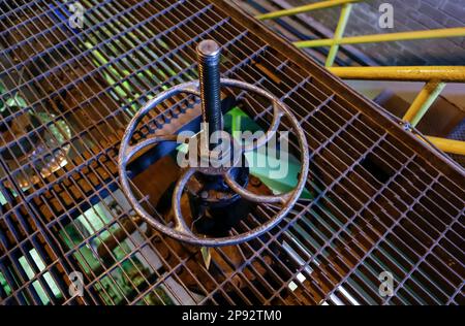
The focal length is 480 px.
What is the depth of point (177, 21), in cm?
164.3
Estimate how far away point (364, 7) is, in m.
2.678
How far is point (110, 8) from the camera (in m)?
1.683
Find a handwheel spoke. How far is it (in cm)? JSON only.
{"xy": [254, 196], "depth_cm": 111.6}
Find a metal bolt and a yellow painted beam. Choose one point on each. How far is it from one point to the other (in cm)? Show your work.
Metal bolt: at (210, 85), depth: about 102.1 cm
Yellow painted beam: at (424, 101), depth: about 151.3 cm
Gap in the image plane: about 64.9 cm
Depth gap = 151.3 - 102.1 = 49.2 cm
Distance = sqrt(gap in the image plane^2 + depth gap^2) = sqrt(64.9^2 + 49.2^2) = 81.4 cm
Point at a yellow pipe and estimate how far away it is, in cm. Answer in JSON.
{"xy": [339, 33], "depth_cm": 204.2}
